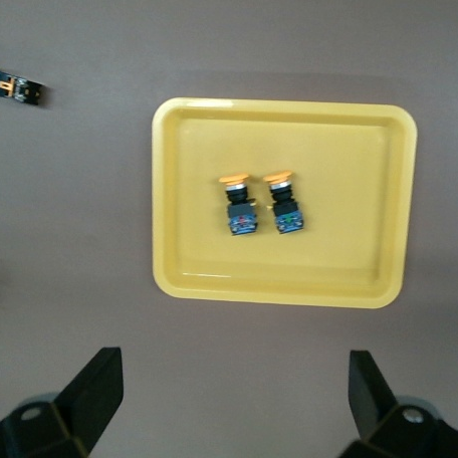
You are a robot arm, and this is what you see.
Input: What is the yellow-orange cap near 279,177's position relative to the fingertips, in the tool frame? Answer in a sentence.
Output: That's 3.3 centimeters right, 7.3 centimeters up and 36.1 centimeters forward.
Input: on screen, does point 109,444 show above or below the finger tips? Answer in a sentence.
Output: In the image, point 109,444 is below the finger tips.
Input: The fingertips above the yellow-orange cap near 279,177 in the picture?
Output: No.
